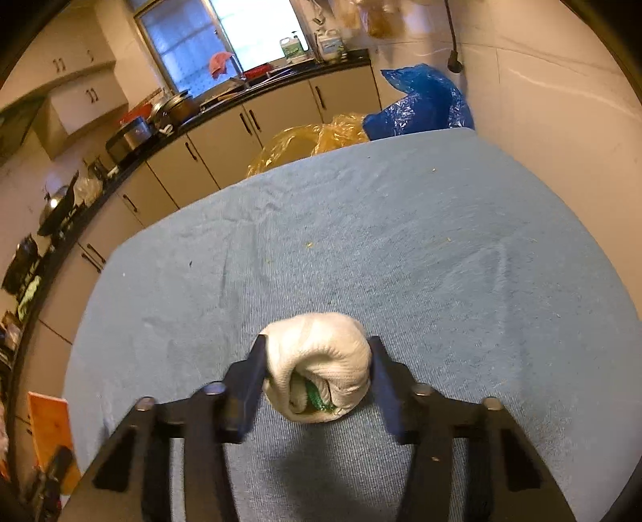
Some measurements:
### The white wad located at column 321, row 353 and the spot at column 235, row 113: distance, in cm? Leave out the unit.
138.5

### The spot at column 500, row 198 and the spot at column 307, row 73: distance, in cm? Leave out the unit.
123.4

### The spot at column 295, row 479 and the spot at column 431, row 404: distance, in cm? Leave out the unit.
9.6

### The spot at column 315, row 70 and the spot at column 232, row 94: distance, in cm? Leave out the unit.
51.2

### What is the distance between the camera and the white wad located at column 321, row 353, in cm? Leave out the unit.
9.6

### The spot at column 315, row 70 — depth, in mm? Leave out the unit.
922

